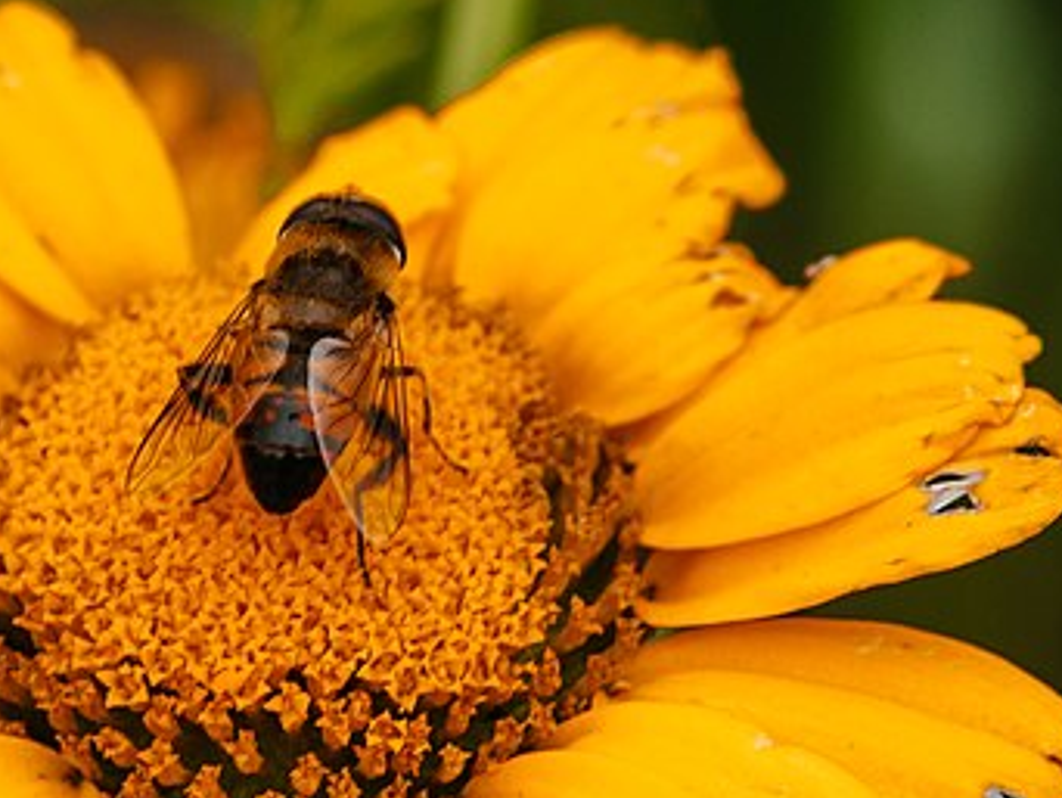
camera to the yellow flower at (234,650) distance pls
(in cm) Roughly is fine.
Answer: approx. 16 cm
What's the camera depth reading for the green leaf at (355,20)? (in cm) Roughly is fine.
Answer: approx. 18 cm
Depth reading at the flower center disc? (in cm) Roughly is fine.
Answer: approx. 16 cm
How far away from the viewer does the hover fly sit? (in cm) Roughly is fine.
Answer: approx. 16 cm
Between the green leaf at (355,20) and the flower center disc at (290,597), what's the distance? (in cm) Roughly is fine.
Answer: approx. 3 cm
